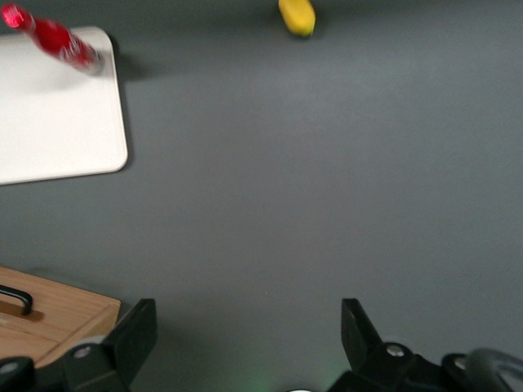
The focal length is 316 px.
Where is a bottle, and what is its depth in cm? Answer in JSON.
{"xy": [57, 39], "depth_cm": 46.2}
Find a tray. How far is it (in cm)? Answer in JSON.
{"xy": [49, 123], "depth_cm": 58.7}
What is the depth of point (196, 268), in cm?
61.7
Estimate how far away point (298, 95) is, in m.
0.594
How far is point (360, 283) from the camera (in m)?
0.626
